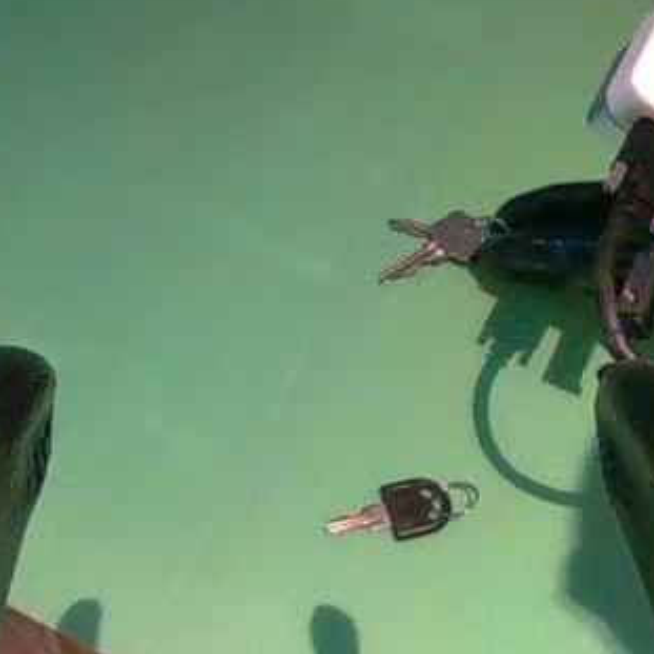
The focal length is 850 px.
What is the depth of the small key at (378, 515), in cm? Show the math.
Real size ≈ 4.5 cm
Endpoints: (326, 529), (451, 498)
Size in the image = sqrt((451 - 326)^2 + (529 - 498)^2) = 129 px
Depth = focal length * real size / size in the image = 850 * 4.5 / 129 = 29.7 cm
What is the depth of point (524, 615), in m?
0.273
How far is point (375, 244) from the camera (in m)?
0.372
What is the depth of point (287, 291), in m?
0.358
